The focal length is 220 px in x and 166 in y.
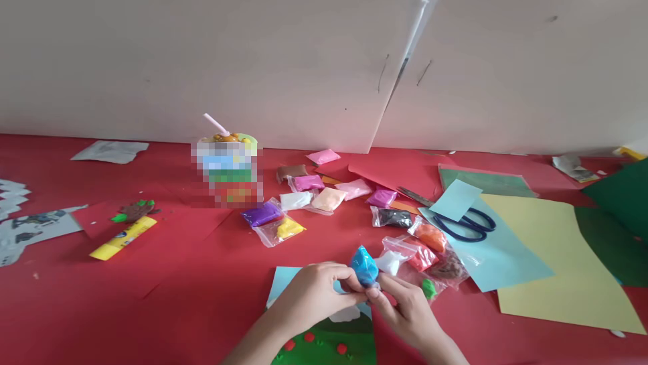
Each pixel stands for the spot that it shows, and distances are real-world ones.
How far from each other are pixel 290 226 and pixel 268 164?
214mm

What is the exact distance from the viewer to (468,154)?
59.4 centimetres

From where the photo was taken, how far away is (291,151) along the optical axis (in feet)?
1.81

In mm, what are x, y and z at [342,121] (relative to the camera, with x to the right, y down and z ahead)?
(40, -176, 491)

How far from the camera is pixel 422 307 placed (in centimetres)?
23.1

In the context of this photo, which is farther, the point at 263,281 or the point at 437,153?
the point at 437,153

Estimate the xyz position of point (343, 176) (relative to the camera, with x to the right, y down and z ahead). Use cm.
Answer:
(4.5, -1.8, 49.7)

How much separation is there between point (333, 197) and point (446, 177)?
28.1 cm

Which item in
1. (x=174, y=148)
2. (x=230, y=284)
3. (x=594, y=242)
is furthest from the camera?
(x=174, y=148)

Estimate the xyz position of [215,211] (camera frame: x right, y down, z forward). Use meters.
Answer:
(-0.210, 0.076, 0.422)

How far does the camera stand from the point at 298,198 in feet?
1.41

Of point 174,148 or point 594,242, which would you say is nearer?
point 594,242

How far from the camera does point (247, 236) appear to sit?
1.236ft

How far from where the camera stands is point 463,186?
48.0cm

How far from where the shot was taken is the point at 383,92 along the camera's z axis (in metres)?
0.41

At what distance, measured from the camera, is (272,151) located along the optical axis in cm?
54.4

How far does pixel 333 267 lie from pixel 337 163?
0.35 meters

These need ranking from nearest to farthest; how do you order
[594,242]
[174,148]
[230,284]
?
[230,284], [594,242], [174,148]

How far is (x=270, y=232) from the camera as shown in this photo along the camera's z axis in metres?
0.37

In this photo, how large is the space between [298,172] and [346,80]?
0.815 feet

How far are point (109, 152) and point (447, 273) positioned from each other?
2.517ft

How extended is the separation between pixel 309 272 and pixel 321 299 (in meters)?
0.04

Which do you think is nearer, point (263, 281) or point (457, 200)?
point (263, 281)
